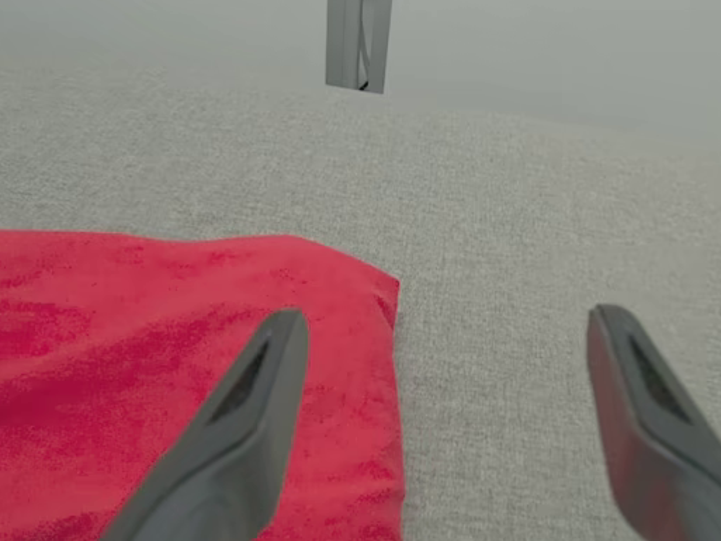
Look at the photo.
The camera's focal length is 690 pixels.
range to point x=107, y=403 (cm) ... 17.8
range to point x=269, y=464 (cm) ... 8.8
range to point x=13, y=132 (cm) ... 35.7
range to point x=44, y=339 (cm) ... 18.9
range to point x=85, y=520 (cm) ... 15.2
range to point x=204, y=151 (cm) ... 35.9
